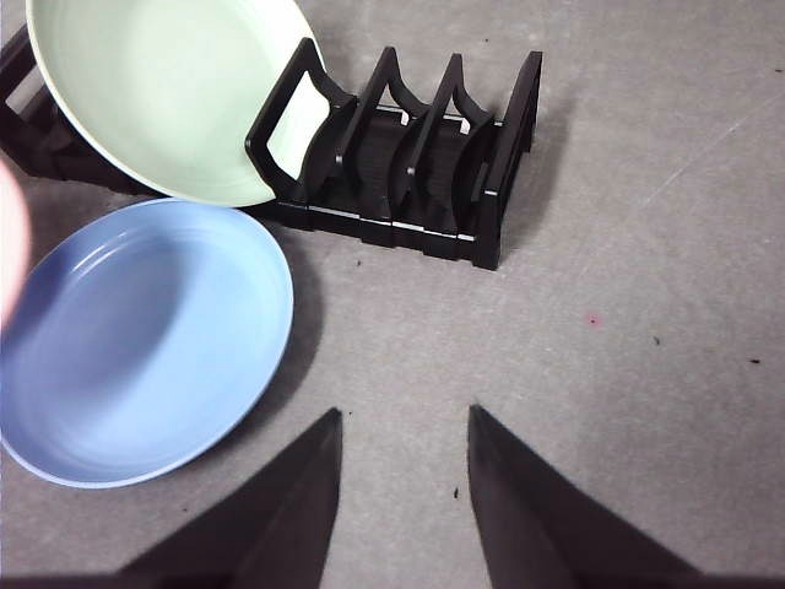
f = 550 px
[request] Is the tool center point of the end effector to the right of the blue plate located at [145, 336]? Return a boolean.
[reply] True
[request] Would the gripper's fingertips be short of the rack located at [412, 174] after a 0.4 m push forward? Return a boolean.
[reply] False
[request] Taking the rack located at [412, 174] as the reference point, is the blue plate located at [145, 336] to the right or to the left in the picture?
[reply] Left
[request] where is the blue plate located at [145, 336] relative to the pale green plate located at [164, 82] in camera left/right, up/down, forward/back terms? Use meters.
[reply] 0.010 m left; 0.170 m down; 0.007 m back
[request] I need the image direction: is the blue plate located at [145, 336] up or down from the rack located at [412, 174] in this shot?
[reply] Down
